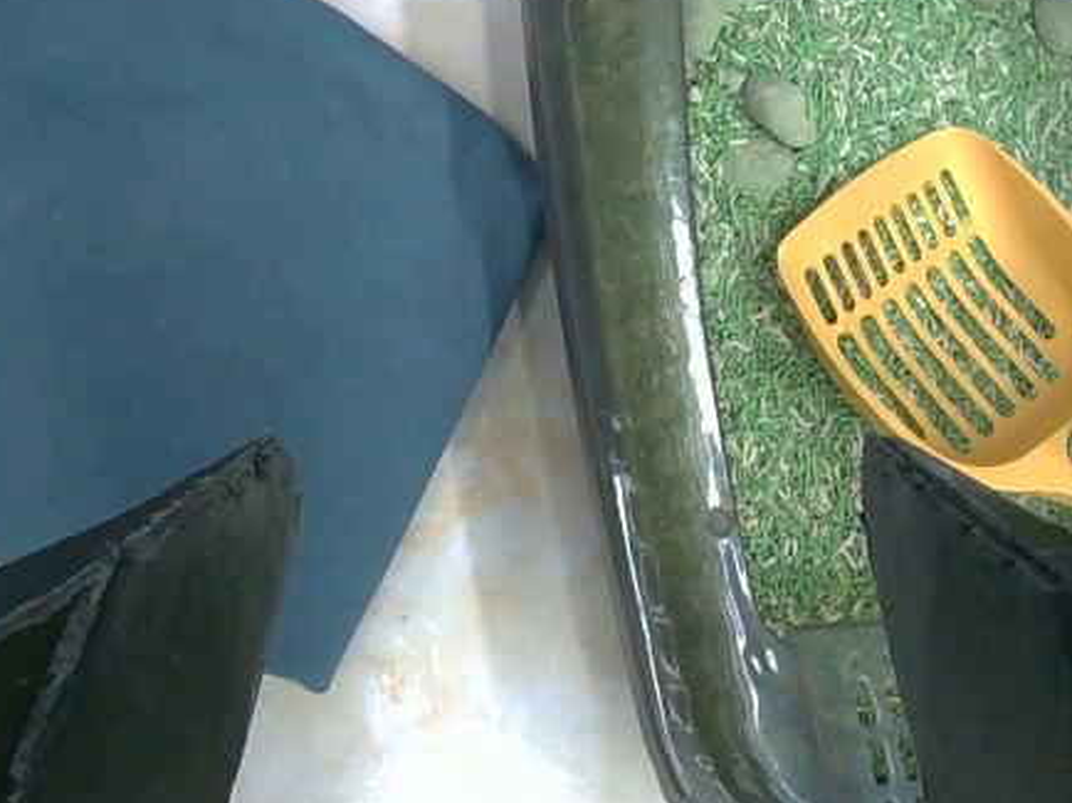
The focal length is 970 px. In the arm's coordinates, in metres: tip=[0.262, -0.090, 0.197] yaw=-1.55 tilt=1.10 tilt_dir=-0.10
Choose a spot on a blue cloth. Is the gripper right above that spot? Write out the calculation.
Blue cloth: at (119, 213)
Where the gripper would land: (462, 509)
Offset right in the picture ≈ -0.106 m
Offset up in the picture ≈ 0.083 m
Picture right, in the arm's axes = (cos(yaw), sin(yaw)) = (cos(-1.55), sin(-1.55)) = (0.021, -1.000)
Picture up, in the arm's axes = (-sin(yaw), cos(yaw)) = (1.000, 0.021)
Move = offset right · picture right + offset up · picture up = -0.106 · (0.021, -1.000) + 0.083 · (1.000, 0.021) = (0.081, 0.108) m
New position = tip + move = (0.262, -0.090) + (0.081, 0.108) = (0.343, 0.018) m
Length of the move = √(0.081² + 0.108²) = 0.135 m
Lined up (within 0.02 m)? 0.135 ≥ 0.02, so no
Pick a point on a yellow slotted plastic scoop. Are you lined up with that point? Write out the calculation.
Yellow slotted plastic scoop: at (969, 315)
Where the gripper would land: (462, 509)
Offset right in the picture ≈ 0.175 m
Offset up in the picture ≈ 0.068 m
Picture right, in the arm's axes = (cos(yaw), sin(yaw)) = (cos(-1.55), sin(-1.55)) = (0.021, -1.000)
Picture up, in the arm's axes = (-sin(yaw), cos(yaw)) = (1.000, 0.021)
Move = offset right · picture right + offset up · picture up = 0.175 · (0.021, -1.000) + 0.068 · (1.000, 0.021) = (0.072, -0.174) m
New position = tip + move = (0.262, -0.090) + (0.072, -0.174) = (0.334, -0.264) m
Length of the move = √(0.072² + (-0.174)²) = 0.188 m
Lined up (within 0.02 m)? 0.188 ≥ 0.02, so no
